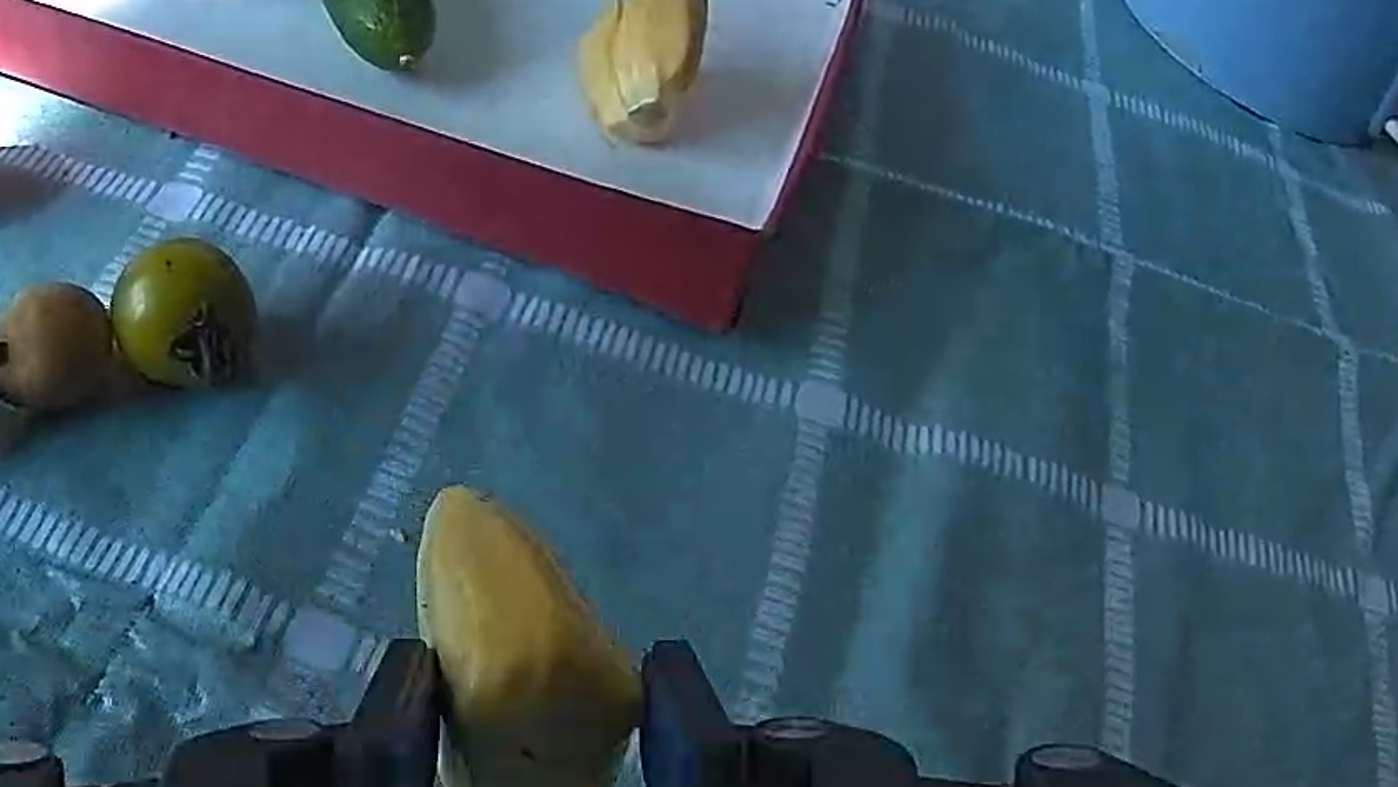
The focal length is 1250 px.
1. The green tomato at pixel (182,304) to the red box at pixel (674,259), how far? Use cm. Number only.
11.9
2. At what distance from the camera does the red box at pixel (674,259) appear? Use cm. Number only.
30.6
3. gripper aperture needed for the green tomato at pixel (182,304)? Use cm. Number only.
3.3
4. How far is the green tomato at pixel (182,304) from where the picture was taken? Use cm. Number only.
26.8
